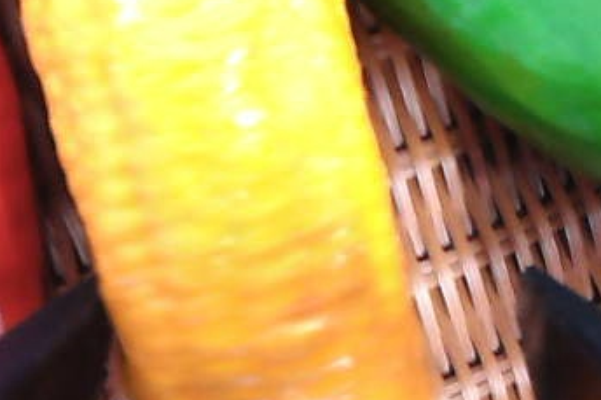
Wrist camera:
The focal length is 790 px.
- TCP line-up move for the corn at column 186, row 13: Left 18 millimeters; up 45 millimeters
- the green pepper at column 558, row 41 distance from viewpoint: 126 millimeters
- the green pepper at column 558, row 41 lateral offset from jaws: Right 37 millimeters
- the corn at column 186, row 13 depth: 105 millimeters
- EE-frame vertical error the green pepper at column 558, row 41: Up 36 millimeters
